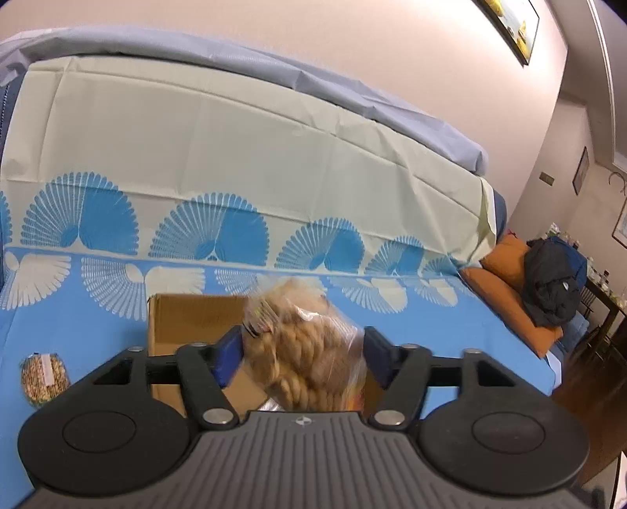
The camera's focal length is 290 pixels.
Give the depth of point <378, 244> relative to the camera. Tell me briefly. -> About 860 millimetres.
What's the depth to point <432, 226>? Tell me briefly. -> 950 millimetres or so.
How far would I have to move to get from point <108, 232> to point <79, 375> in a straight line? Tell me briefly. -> Looks like 292 millimetres.
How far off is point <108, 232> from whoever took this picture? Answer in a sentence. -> The camera is 484 millimetres from point <108, 232>.
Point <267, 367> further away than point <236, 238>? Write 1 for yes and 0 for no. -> 0
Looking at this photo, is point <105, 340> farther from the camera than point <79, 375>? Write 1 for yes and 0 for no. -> 1
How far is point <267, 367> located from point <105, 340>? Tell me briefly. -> Roughly 414 millimetres.
